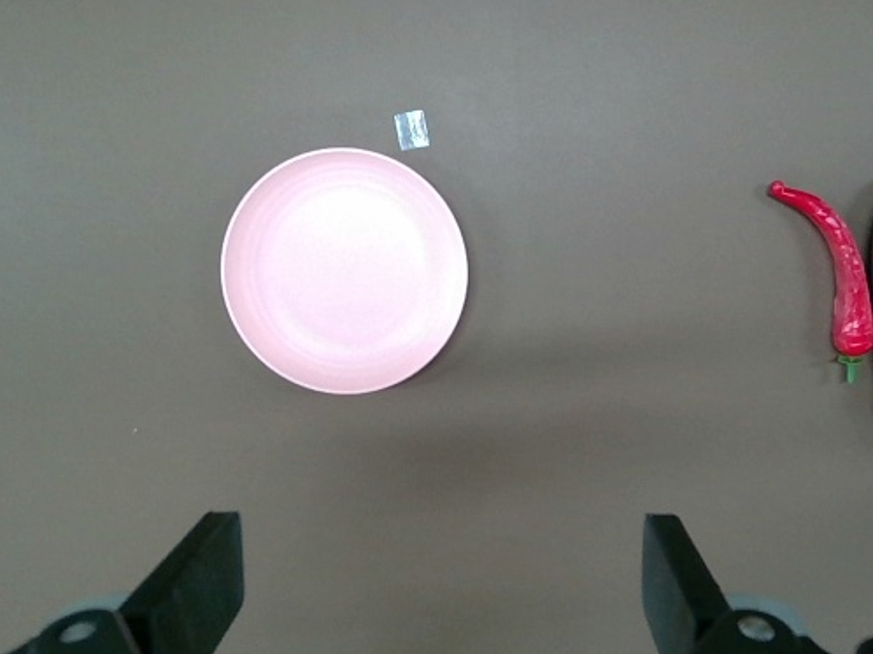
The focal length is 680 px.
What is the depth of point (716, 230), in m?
0.562
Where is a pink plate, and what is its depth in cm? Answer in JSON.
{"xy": [344, 256], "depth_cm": 55.7}
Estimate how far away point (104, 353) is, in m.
0.574
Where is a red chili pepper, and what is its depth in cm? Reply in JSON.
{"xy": [854, 327], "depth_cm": 54.0}
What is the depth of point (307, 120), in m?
0.556
